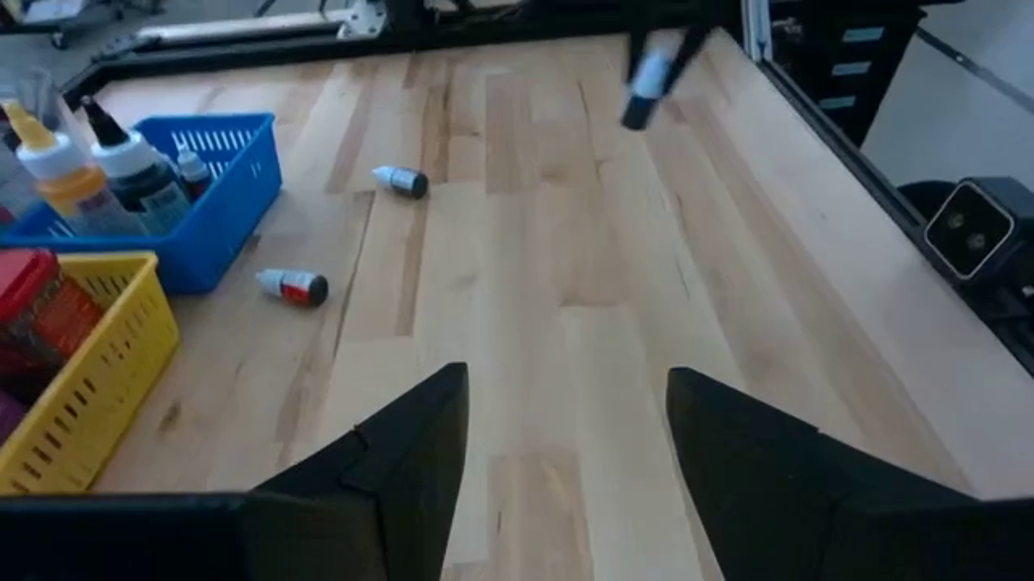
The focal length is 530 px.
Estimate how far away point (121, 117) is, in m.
0.54
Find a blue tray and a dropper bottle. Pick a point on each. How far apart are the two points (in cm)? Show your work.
Blue tray: pixel (220, 236), depth ≈ 34.5 cm
Dropper bottle: pixel (70, 179), depth ≈ 30.3 cm
Difference in the image plane ≈ 7.0 cm
Depth difference = 34.5 - 30.3 = 4.2 cm
Total distance = sqrt(difference in the image plane^2 + depth difference^2) = sqrt(7.0^2 + 4.2^2) = 8.2 cm
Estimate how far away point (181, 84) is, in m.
0.59
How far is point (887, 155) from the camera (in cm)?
176.4
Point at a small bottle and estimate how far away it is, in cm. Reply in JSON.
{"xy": [399, 178], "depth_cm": 39.6}
